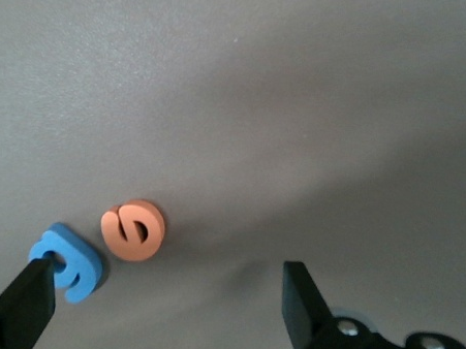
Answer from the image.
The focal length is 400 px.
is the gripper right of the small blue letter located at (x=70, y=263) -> Yep
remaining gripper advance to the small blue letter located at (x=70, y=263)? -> 0.011 metres
